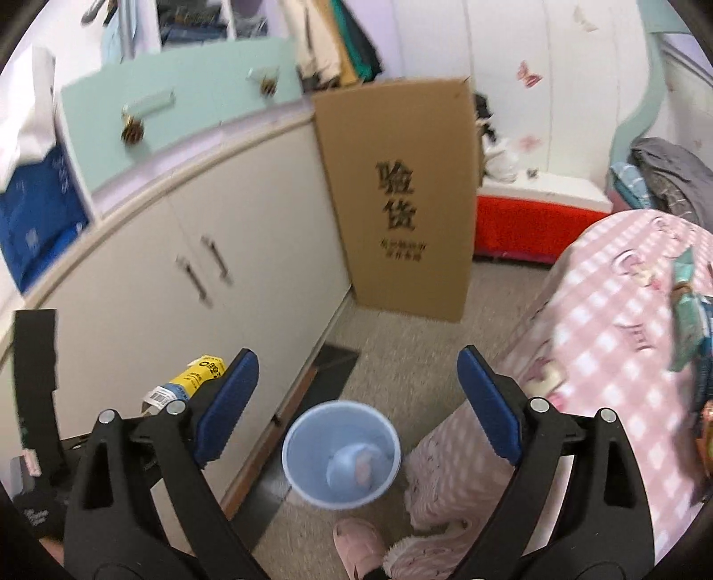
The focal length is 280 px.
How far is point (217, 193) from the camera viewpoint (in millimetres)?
495

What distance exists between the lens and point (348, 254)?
101.0cm

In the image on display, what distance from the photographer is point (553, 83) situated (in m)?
0.803

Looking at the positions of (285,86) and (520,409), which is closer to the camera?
(520,409)

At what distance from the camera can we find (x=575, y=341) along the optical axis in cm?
11.0

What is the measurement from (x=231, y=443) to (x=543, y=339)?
0.758 meters

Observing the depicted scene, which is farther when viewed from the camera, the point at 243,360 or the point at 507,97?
the point at 507,97

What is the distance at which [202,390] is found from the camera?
0.078m

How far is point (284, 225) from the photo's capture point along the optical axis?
0.713 meters

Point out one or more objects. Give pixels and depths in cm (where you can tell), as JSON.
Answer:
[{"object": "cream cabinet", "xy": [147, 286], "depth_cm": 37.5}, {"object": "round pale blue plastic bin", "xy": [342, 453], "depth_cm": 65.0}, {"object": "pink checked bedcover", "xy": [615, 357]}]

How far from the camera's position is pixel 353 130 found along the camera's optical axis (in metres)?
0.692

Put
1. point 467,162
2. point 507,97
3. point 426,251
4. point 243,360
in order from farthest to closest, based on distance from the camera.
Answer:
point 507,97 → point 426,251 → point 467,162 → point 243,360

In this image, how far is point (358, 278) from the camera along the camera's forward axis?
41.97 inches

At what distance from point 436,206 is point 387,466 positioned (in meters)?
0.733

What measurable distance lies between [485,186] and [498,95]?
50.8 cm

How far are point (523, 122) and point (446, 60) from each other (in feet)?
1.545

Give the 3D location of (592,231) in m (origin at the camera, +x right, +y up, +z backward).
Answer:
(0.212, 0.039, -0.179)

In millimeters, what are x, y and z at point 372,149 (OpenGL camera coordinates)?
(41, 346, -712)
